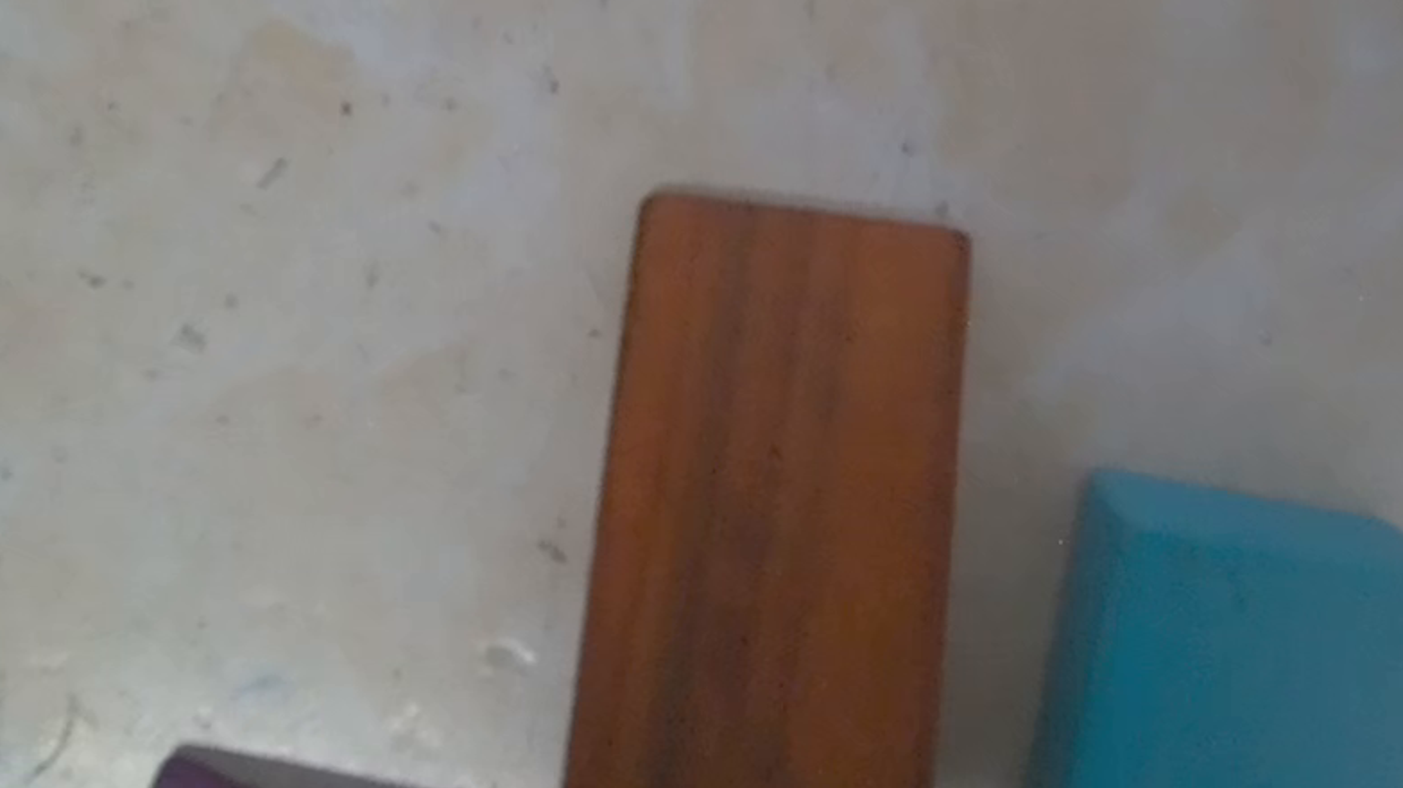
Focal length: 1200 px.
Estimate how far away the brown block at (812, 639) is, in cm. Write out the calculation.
Real size: about 2.8 cm
Edges: (586, 620), (940, 651)
Size in pixels = sqrt((940 - 586)^2 + (651 - 620)^2) = 355 px
Depth = focal length * real size / size in pixels = 1200 * 2.8 / 355 = 9.5 cm
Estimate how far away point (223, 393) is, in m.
0.112
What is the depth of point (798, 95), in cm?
10.8
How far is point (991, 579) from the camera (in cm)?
11.4
